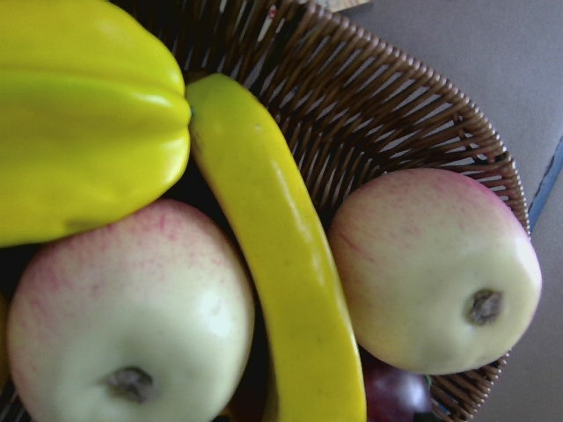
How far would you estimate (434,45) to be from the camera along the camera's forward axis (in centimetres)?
19.9

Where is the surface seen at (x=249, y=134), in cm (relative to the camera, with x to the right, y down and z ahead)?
(-1.0, -2.3, 12.5)

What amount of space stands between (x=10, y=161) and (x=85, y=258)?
3.1 cm

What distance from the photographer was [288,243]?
0.408ft

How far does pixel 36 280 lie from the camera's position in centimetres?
11.4

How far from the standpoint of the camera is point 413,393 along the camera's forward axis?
173mm

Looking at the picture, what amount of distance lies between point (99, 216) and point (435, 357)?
0.394 ft

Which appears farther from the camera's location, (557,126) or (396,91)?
(557,126)

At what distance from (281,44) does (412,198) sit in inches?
2.81

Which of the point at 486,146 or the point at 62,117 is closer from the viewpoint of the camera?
the point at 62,117

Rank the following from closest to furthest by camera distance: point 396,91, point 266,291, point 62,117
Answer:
point 62,117 < point 266,291 < point 396,91

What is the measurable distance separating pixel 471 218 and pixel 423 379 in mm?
86

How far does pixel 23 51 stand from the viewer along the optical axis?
0.101 meters

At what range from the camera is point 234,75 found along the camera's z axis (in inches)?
6.14

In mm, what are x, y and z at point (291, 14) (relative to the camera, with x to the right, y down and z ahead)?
(3, -64, 133)

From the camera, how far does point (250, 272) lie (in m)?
0.133

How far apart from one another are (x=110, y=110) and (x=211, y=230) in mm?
46

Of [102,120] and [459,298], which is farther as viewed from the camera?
[459,298]

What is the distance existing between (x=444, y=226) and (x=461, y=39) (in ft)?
0.388

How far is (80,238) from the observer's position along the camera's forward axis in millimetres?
117

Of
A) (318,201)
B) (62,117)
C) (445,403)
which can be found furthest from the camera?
(445,403)

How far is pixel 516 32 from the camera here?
0.210m

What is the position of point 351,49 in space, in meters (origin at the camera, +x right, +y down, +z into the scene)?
(0.025, -0.056, 0.143)
